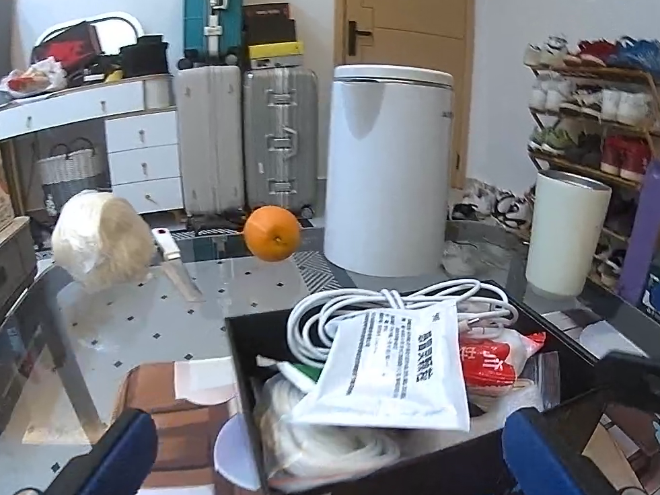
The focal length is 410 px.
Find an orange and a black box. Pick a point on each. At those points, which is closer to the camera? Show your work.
Orange: pixel (272, 234), depth ~ 44.2 cm
Black box: pixel (375, 489), depth ~ 13.3 cm
Depths: 13.3 < 44.2
Closer to the camera: black box
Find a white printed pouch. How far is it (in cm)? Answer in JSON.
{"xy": [391, 375], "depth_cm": 16.9}
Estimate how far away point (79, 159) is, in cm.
163.4
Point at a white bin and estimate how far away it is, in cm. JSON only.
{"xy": [388, 167], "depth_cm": 40.3}
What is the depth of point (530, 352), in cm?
21.6
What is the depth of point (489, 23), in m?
2.056
